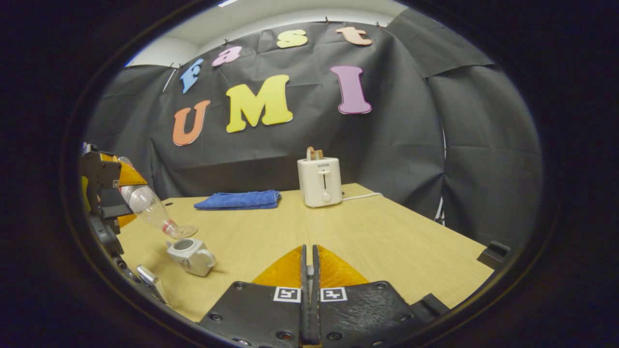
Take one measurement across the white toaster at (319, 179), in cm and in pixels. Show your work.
Real span ≈ 13.2 cm
Edge pixels: (299, 182), (340, 178)
Apparent span = √((340 − 299)² + (182 − 178)²) = 41 px
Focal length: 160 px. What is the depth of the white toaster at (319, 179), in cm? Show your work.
Depth = focal length × real span ÷ apparent span = 160 × 13.2 ÷ 41 = 51.5 cm
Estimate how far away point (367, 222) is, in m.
0.36
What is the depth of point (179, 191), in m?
0.83
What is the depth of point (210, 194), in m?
0.82
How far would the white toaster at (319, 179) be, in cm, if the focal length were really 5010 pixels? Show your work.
Depth = focal length × real span ÷ apparent span = 5010 × 13.2 ÷ 41 = 1613.0 cm
